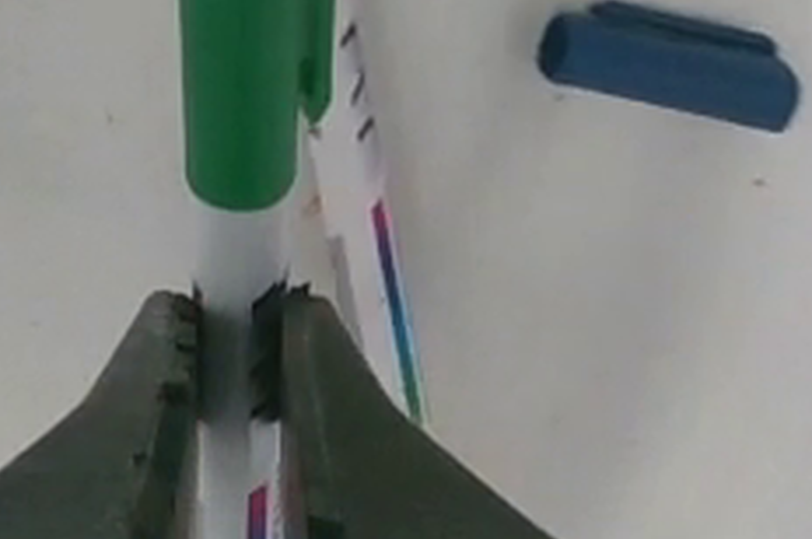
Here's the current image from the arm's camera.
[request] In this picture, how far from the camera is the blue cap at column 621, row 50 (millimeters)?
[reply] 205mm
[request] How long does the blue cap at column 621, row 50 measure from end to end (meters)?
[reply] 0.042m
